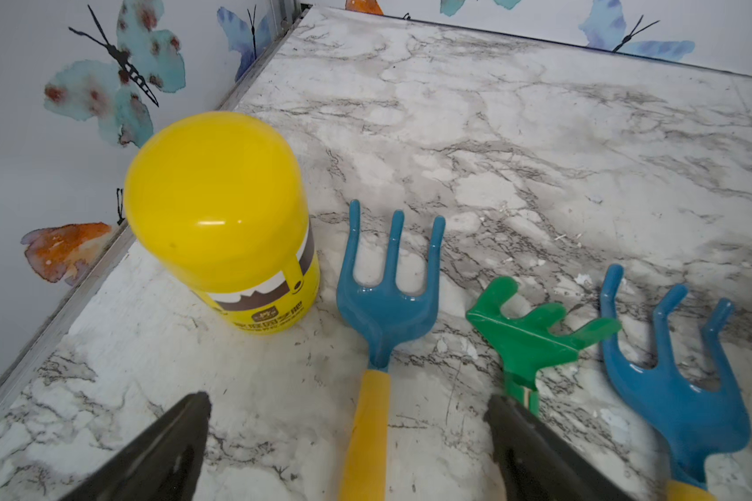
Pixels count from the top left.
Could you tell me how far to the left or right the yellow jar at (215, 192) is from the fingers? That's 5.0 centimeters left.
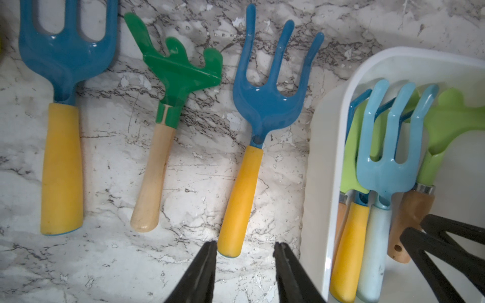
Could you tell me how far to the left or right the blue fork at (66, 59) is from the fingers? That's 14.9 centimeters left.
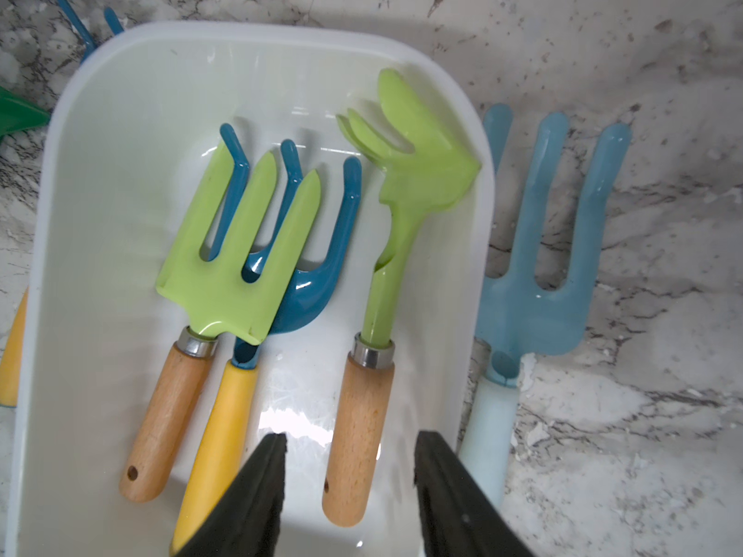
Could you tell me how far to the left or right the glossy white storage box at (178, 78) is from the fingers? That's 6.6 centimeters left.
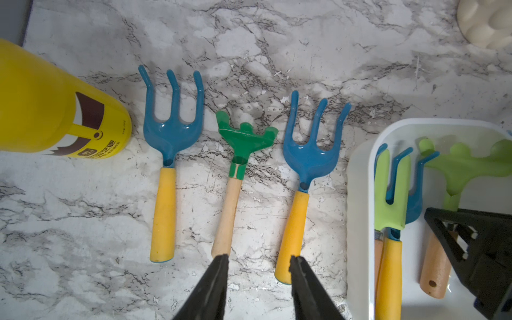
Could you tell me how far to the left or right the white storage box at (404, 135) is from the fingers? That's 15.7 centimeters right.
